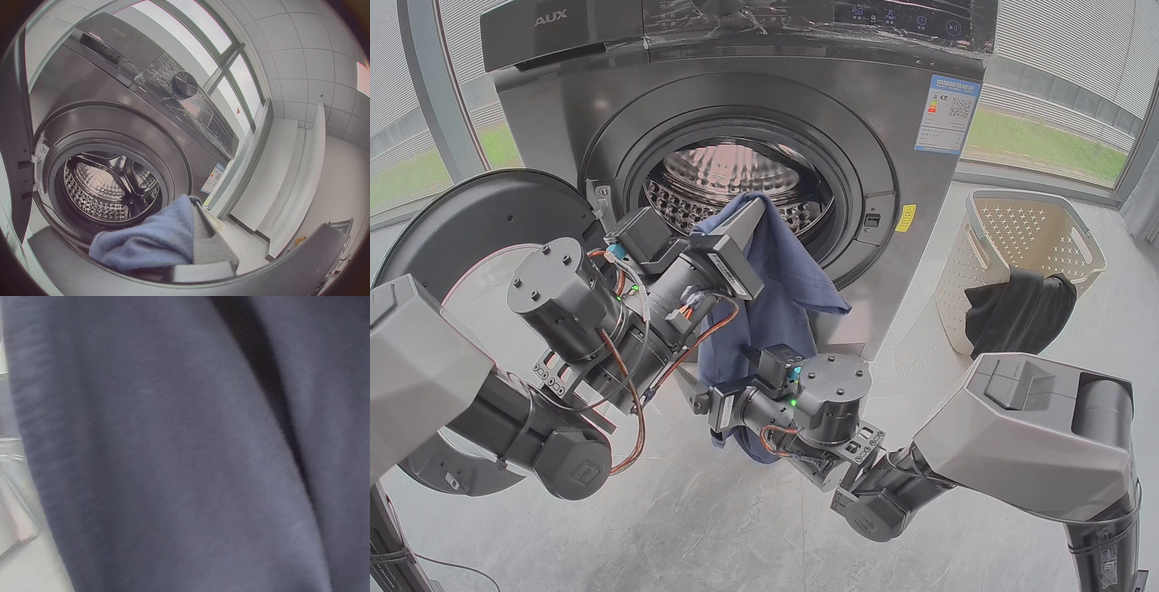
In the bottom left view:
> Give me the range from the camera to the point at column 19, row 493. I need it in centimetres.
About 21.9 cm
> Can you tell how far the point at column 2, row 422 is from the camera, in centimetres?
About 23.2 cm
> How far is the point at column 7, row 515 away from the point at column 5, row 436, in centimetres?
About 9.1 cm
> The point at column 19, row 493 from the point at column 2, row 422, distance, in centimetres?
About 8.6 cm
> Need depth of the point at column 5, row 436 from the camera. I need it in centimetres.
About 23.3 cm
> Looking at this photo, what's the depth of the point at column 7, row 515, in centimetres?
About 21.2 cm
